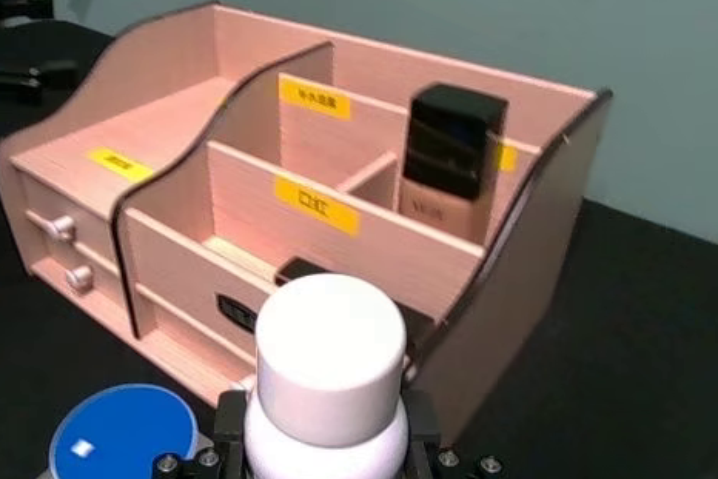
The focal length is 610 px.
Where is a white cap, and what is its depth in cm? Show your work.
Pixel: (328, 328)
Edge pixels: (330, 274), (330, 445)
Apparent span = 445 - 274 = 171 px
Real span ~ 3.8 cm
Depth = focal length * real span / apparent span = 610 * 3.8 / 171 = 13.6 cm
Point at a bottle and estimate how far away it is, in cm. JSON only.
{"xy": [325, 416], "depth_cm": 12.6}
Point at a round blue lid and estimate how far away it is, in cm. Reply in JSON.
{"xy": [107, 444], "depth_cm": 22.9}
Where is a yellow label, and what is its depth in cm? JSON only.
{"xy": [302, 197], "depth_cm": 29.0}
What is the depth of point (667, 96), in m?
0.417
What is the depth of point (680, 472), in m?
0.273
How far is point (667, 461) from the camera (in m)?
0.278
